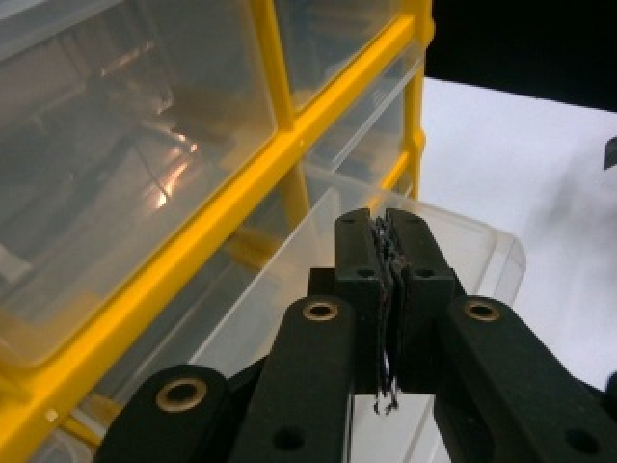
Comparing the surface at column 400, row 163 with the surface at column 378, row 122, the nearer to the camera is the surface at column 378, row 122.
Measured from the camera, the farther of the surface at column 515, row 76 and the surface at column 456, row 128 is the surface at column 515, row 76.
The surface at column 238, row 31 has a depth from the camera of 134 millimetres.
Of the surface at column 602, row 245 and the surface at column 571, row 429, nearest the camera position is the surface at column 571, row 429.
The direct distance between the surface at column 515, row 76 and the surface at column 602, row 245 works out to 494 millimetres.
